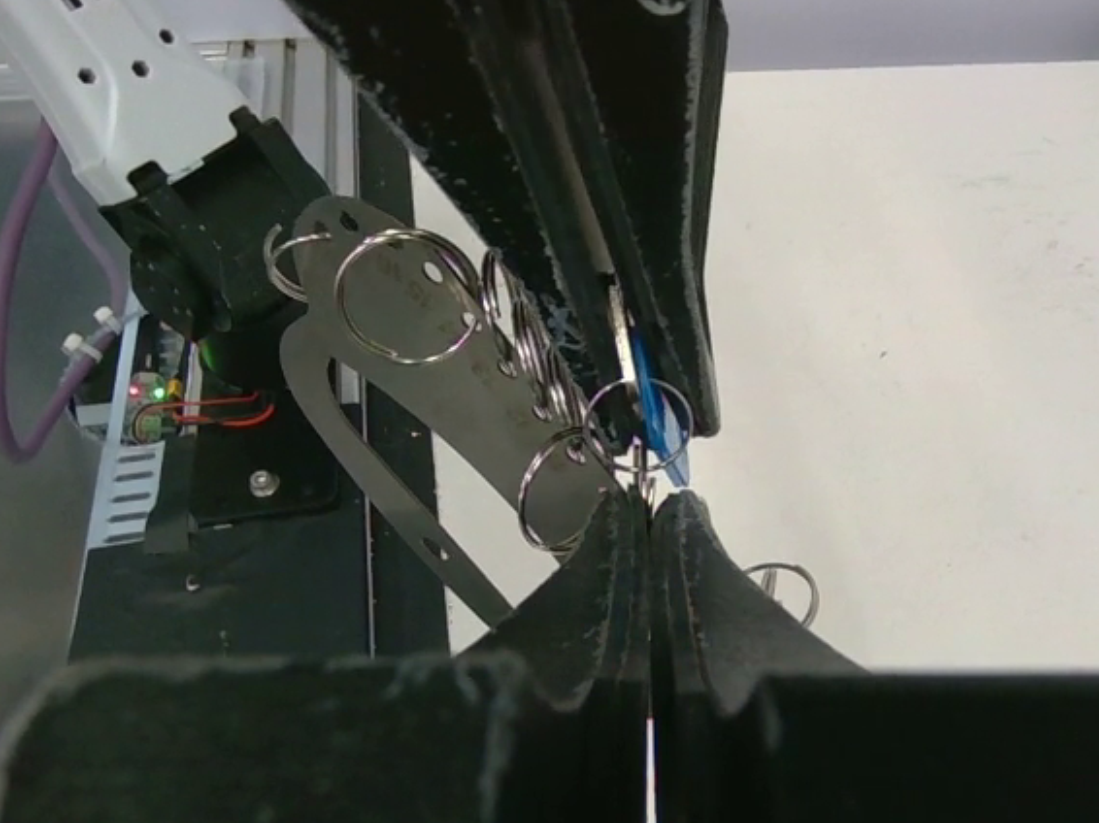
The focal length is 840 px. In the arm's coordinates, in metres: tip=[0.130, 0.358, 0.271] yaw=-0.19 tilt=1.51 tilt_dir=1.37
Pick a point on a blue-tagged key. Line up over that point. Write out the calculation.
Blue-tagged key: pixel (655, 406)
Going straight down, the gripper lands at: (602, 801)
Offset right in the image ≈ -0.001 m
Offset up in the image ≈ 0.008 m
Image right, in the arm's axes = (cos(yaw), sin(yaw)) = (cos(-0.19), sin(-0.19)) = (0.982, -0.189)
Image up, in the arm's axes = (-sin(yaw), cos(yaw)) = (0.189, 0.982)
Move = offset right · image right + offset up · image up = -0.001 · (0.982, -0.189) + 0.008 · (0.189, 0.982) = (0.001, 0.008) m
Target = tip + move = (0.130, 0.358) + (0.001, 0.008) = (0.131, 0.366) m
Length of the move = √(0.001² + 0.008²) = 0.008 m
Lined up already (within 0.02 m)? 0.008 < 0.02, so yes
